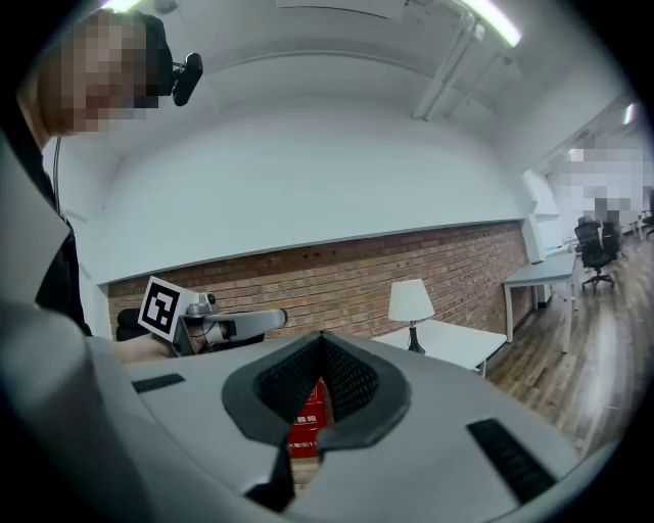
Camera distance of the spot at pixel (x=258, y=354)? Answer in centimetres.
around 7.1 cm
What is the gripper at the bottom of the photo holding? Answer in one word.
Nothing
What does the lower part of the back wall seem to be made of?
Exposed bricks
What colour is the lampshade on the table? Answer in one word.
White
